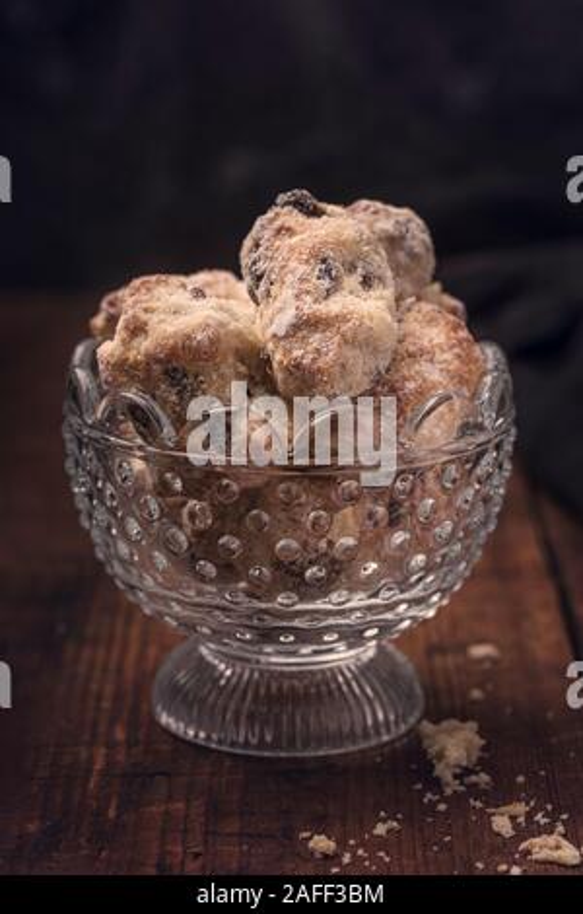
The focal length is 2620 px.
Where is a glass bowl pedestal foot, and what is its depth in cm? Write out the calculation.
Location: (286, 699)
Opposite edges: (154, 697), (422, 701)
Size in pixels = sqrt((422 - 154)**2 + (701 - 697)**2) = 268 px
Real size ~ 7.3 cm
Depth = focal length * real size / size in pixels = 2620 * 7.3 / 268 = 71.4 cm
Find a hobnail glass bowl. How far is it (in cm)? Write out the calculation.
Location: (282, 566)
Opposite edges: (92, 535), (453, 590)
Size in pixels = sqrt((453 - 92)**2 + (590 - 535)**2) = 365 px
Real size ~ 9.5 cm
Depth = focal length * real size / size in pixels = 2620 * 9.5 / 365 = 68.2 cm
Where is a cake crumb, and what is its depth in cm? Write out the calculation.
Location: (451, 749)
Opposite edges: (449, 718), (453, 792)
Size in pixels = sqrt((453 - 449)**2 + (792 - 718)**2) = 74 px
Real size ~ 2.0 cm
Depth = focal length * real size / size in pixels = 2620 * 2.0 / 74 = 70.8 cm
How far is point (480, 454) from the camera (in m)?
0.688
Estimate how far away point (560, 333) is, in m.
0.940
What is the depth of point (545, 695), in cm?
73.3
